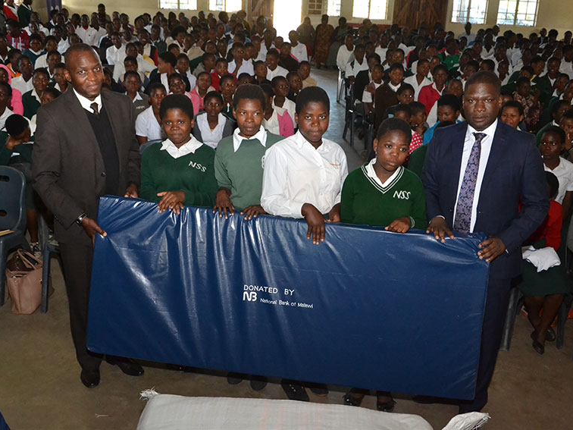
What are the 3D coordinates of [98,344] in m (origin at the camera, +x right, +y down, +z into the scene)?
(-1.06, 0.73, 3.38)

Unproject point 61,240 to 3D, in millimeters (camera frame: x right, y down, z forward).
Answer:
(-1340, 149, 3575)

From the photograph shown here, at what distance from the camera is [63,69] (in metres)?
7.79

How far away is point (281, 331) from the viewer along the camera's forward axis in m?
3.20

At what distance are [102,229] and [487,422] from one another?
2.56 metres

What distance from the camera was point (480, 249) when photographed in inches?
118

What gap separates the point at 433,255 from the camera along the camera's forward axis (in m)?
3.03

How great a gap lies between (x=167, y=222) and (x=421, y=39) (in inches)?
542

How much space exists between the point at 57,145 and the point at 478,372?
271 cm

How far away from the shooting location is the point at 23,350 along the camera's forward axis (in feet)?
14.2

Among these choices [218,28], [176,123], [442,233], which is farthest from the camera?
[218,28]

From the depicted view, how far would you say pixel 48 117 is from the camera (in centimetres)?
334

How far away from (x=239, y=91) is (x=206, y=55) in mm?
6553

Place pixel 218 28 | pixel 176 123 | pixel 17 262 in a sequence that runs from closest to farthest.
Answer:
pixel 176 123 < pixel 17 262 < pixel 218 28

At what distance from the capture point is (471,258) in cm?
301

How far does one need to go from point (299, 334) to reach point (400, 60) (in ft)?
31.5

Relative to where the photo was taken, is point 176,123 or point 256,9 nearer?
point 176,123

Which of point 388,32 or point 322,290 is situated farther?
point 388,32

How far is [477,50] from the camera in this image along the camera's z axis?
46.6 ft

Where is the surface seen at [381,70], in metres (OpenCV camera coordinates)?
(1.55, -2.36, 9.84)

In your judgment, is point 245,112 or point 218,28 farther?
point 218,28

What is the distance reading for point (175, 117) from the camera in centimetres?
365

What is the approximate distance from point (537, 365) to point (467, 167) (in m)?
1.95
